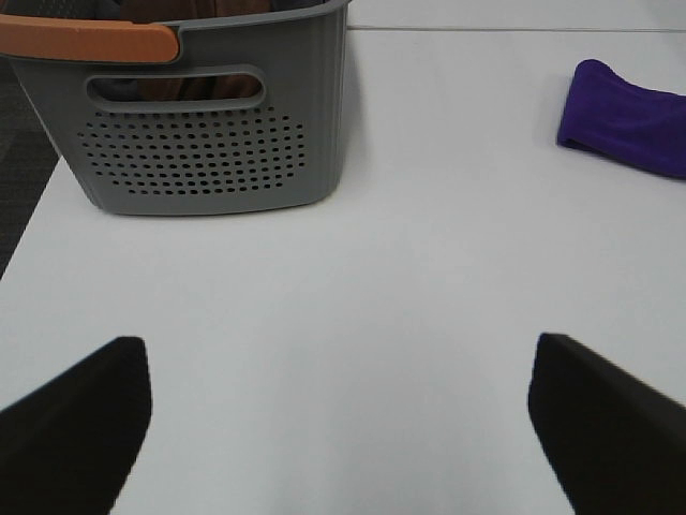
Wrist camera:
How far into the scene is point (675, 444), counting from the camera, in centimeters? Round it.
About 8 centimeters
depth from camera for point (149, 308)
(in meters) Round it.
About 0.41 meters
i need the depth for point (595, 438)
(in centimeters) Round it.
About 10 centimeters
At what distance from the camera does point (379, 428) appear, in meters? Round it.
About 0.35 meters
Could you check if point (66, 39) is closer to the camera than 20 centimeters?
No
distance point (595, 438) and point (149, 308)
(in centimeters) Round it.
About 37 centimeters
